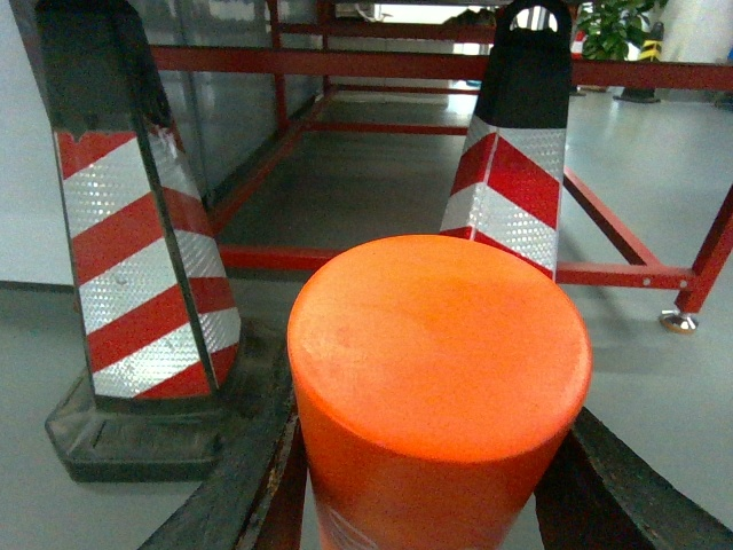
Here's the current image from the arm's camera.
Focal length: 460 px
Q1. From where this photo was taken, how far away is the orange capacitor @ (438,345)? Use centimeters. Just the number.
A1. 6.4

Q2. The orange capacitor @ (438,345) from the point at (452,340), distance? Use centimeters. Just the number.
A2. 0.2

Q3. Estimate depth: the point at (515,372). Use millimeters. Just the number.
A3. 63

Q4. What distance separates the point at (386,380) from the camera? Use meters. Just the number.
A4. 0.061

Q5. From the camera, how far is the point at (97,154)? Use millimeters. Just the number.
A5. 551

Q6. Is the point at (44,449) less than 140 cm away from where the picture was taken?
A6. Yes.

